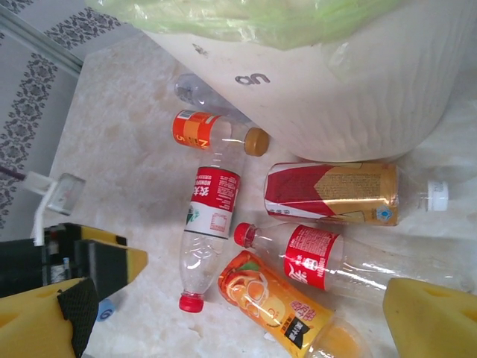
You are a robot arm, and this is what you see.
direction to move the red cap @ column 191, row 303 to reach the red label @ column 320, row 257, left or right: right
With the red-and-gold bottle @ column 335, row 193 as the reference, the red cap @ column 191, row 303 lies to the left in the picture.
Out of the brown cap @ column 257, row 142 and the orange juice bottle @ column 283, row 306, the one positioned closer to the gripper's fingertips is the orange juice bottle.
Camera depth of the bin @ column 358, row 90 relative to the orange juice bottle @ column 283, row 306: closer.
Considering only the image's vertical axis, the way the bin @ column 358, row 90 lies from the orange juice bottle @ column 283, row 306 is up.
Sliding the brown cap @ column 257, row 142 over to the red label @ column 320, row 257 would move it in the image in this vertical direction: down.
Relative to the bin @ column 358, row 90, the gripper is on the left.
